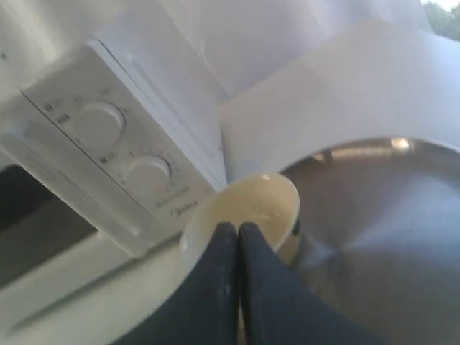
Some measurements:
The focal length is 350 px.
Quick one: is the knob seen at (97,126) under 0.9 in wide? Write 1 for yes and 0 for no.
0
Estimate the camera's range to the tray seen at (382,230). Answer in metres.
Roughly 0.285 m from the viewpoint.
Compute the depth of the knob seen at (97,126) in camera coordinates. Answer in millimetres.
334 mm.
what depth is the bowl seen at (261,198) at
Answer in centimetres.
Around 35.3 cm.
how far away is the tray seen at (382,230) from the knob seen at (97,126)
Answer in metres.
Approximately 0.265 m.
